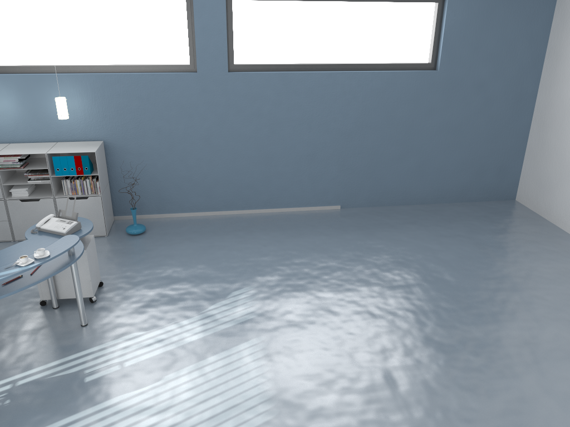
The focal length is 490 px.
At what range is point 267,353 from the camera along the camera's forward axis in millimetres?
4338

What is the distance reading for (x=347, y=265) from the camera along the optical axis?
5817 mm

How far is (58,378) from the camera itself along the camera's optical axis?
13.2ft

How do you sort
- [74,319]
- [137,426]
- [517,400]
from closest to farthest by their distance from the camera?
[137,426] < [517,400] < [74,319]

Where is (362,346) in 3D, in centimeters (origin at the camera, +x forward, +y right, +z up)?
(444, 70, -120)

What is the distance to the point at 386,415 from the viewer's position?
3.70 meters

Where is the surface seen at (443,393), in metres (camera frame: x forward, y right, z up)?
(3.91, 1.25, -1.43)

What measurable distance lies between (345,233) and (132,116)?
321 centimetres

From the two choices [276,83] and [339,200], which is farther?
[339,200]

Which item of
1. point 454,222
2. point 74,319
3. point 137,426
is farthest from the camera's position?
point 454,222

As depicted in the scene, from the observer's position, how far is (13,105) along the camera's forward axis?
6195 millimetres

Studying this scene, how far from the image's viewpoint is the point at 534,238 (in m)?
6.54

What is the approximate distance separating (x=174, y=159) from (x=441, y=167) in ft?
12.9

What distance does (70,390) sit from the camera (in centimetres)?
390

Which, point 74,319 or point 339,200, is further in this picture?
point 339,200

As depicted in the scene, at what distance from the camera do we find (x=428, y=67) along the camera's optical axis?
22.7 feet

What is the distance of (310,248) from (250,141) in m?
1.76

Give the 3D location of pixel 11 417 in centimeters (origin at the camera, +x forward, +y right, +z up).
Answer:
(364, -202, -151)

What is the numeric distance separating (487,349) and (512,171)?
4.11 meters

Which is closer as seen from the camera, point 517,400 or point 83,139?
point 517,400

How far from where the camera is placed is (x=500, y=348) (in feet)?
14.5

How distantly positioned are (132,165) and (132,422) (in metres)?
3.92

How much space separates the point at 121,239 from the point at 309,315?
2879 millimetres
